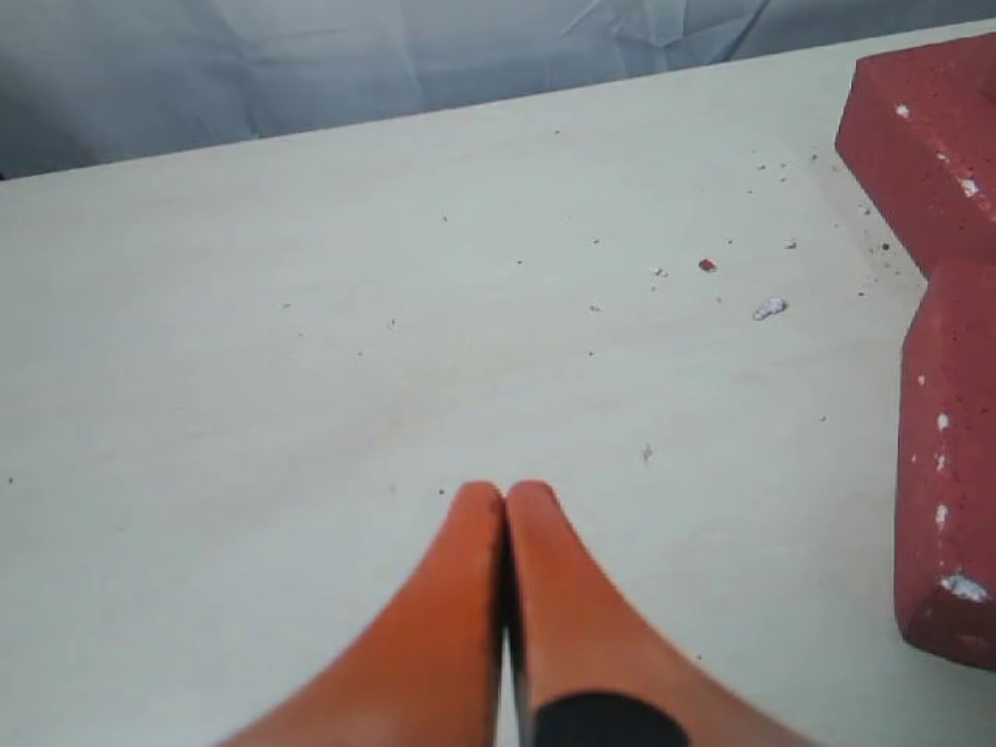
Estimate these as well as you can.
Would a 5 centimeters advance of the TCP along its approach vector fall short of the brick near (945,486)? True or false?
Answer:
True.
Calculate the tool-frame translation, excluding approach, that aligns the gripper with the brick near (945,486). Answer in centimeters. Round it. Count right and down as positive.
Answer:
[12, 4]
